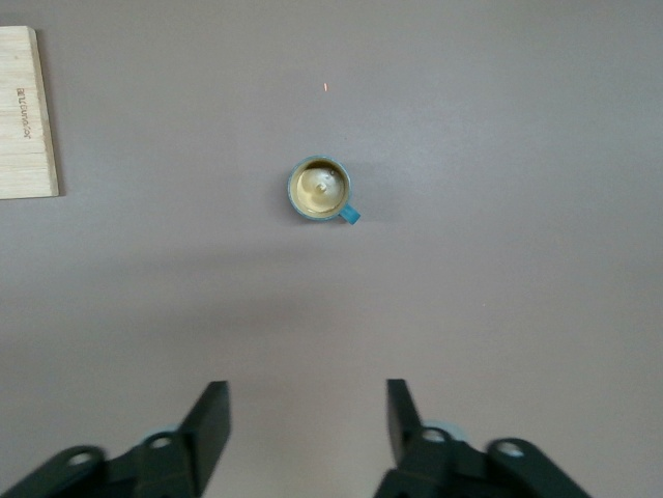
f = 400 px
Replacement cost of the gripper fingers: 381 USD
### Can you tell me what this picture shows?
A small blue mug with a pale interior sits on a plain grey surface, with part of a light wooden board at the left edge and two black gripper fingers at the bottom.

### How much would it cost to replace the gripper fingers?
Replacing the gripper fingers would cost 381 USD.

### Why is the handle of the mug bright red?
The mug's handle is actually blue, not red.

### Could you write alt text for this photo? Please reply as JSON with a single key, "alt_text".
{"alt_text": "Overhead view of a blue mug on a grey surface, with a pale wooden board at the left and black gripper fingers below."}

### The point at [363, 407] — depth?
66.2 cm

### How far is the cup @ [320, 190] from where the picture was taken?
60.2 cm

